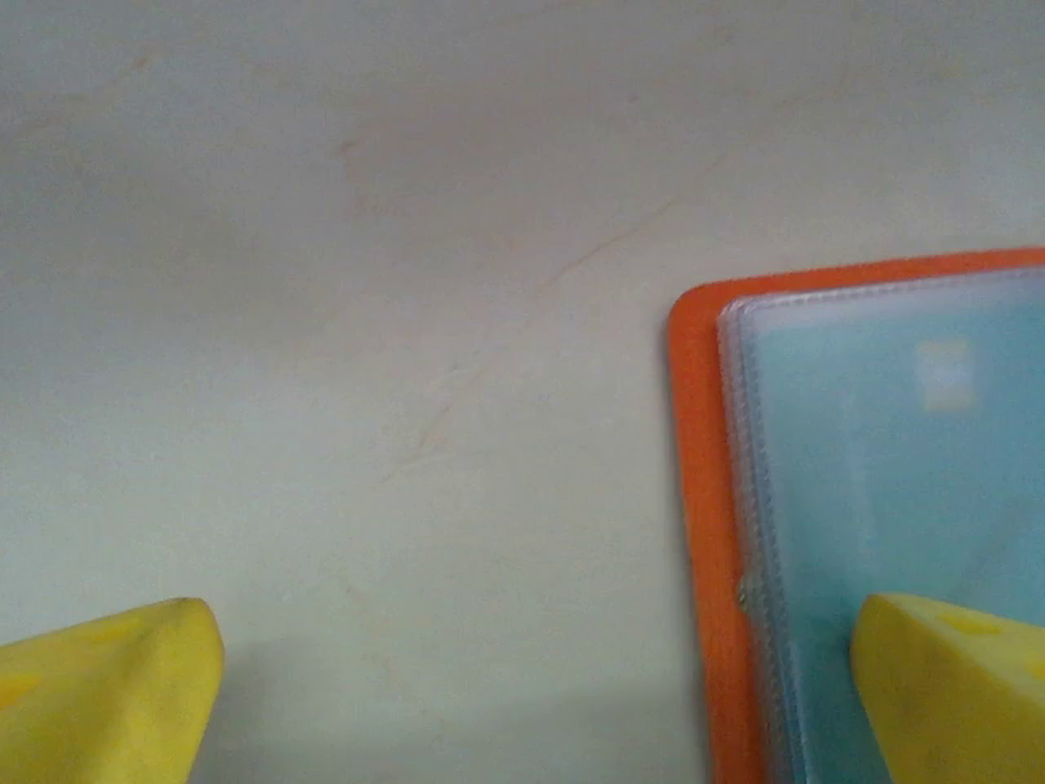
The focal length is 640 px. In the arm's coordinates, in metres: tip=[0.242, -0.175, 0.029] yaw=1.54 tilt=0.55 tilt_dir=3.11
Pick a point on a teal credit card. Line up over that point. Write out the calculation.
Teal credit card: at (887, 404)
Where the gripper would land: (533, 605)
Offset right in the picture ≈ 0.058 m
Offset up in the picture ≈ 0.033 m
Picture right, in the arm's axes = (cos(yaw), sin(yaw)) = (cos(1.54), sin(1.54)) = (0.031, 1.000)
Picture up, in the arm's axes = (-sin(yaw), cos(yaw)) = (-1.000, 0.031)
Move = offset right * picture right + offset up * picture up = 0.058 * (0.031, 1.000) + 0.033 * (-1.000, 0.031) = (-0.031, 0.059) m
New position = tip + move = (0.242, -0.175) + (-0.031, 0.059) = (0.211, -0.116) m
Length of the move = sqrt((-0.031)^2 + 0.059^2) = 0.067 m
Lined up to begin with (within 0.02 m)? 0.067 >= 0.02, so no
